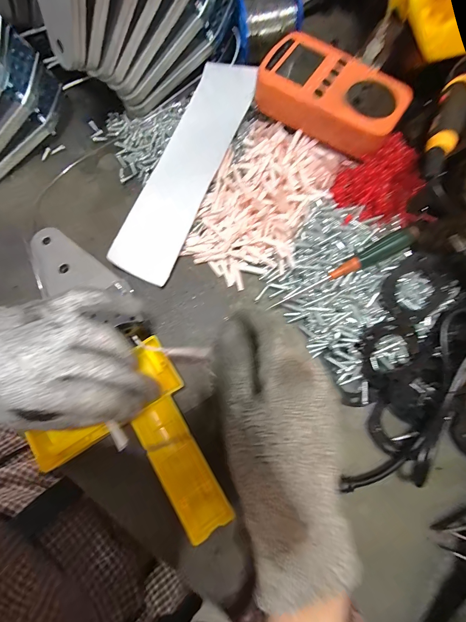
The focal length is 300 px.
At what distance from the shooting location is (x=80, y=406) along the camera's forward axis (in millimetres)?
173

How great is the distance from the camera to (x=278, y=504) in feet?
0.513

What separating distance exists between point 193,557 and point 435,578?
18.6 cm

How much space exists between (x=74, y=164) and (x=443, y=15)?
0.354m

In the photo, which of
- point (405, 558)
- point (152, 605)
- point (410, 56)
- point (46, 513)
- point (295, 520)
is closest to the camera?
point (295, 520)

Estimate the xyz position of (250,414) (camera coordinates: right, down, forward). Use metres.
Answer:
(0.010, 0.060, 0.172)

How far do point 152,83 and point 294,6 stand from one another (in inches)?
6.40

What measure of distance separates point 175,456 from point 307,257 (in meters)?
0.199

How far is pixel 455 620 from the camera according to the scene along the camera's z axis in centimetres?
20.4

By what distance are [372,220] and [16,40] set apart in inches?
13.27

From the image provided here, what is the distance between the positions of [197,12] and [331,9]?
205 mm

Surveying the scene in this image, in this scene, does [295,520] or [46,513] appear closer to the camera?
[295,520]

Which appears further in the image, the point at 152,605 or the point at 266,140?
the point at 152,605

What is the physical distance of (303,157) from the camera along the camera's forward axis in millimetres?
275

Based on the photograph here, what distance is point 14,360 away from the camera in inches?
6.83

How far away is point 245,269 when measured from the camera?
11.01 inches

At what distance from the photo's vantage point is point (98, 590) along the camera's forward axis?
30.6 cm

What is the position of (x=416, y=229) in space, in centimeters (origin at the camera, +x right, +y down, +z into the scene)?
(15.0, -6.7, 24.4)

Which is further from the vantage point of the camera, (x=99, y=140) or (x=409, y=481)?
(x=99, y=140)

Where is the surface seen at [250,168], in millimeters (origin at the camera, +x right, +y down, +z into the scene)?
(16, -134, 280)

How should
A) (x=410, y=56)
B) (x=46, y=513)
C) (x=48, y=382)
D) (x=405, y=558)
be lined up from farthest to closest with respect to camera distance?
(x=46, y=513) → (x=410, y=56) → (x=405, y=558) → (x=48, y=382)

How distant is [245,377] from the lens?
0.186 m

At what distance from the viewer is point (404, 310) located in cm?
25.9
